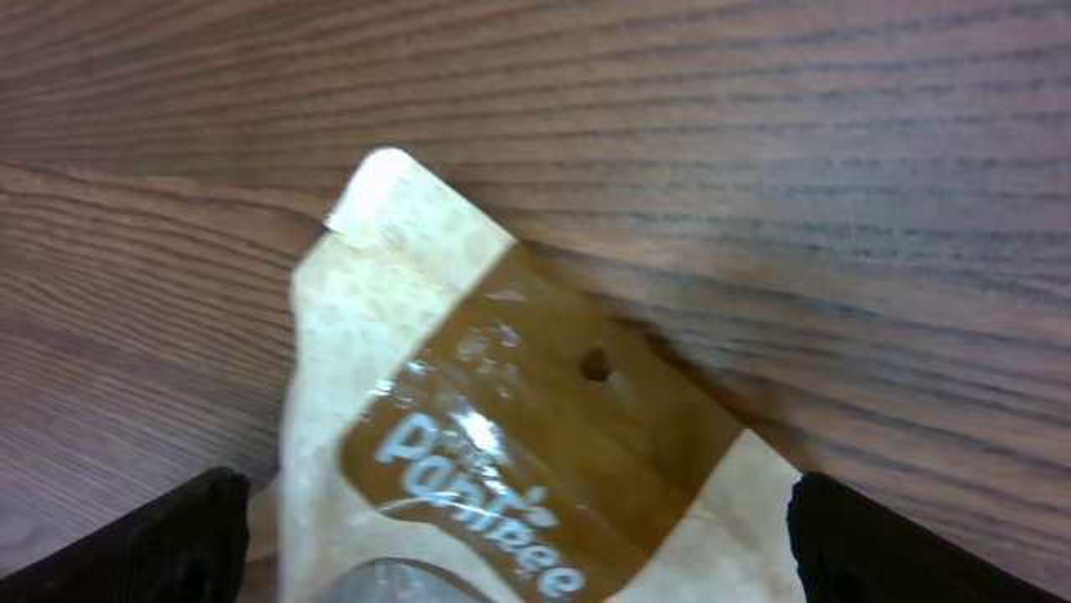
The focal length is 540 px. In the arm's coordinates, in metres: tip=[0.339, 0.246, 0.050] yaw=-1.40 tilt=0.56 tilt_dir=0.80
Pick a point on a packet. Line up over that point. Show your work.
Packet: pixel (519, 468)
Where the gripper would land: (566, 463)
Error right in the image ≈ -0.011 m
Error up in the image ≈ -0.002 m
Image right, in the arm's axes = (cos(yaw), sin(yaw)) = (cos(-1.40), sin(-1.40)) = (0.170, -0.985)
Image up, in the arm's axes = (-sin(yaw), cos(yaw)) = (0.985, 0.170)
Move = error right * image right + error up * image up = -0.011 * (0.170, -0.985) + (-0.002) * (0.985, 0.170) = (-0.004, 0.010) m
New position = tip + move = (0.339, 0.246) + (-0.004, 0.010) = (0.335, 0.256) m
Distance to move = sqrt((-0.004)^2 + 0.010^2) = 0.011 m
Lined up before the move (within 0.02 m)? 0.011 < 0.02, so yes
